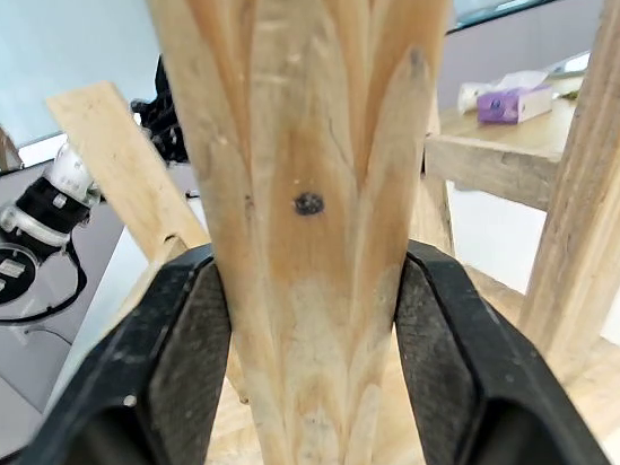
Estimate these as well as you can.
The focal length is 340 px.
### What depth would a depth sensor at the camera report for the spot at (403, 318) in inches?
approx. 3.2in

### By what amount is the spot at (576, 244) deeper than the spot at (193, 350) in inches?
approx. 2.3in

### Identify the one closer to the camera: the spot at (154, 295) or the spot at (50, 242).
the spot at (154, 295)

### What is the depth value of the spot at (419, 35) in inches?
approx. 2.3in

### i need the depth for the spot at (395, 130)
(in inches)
approx. 2.4in

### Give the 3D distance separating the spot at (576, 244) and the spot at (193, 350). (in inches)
approx. 5.2in

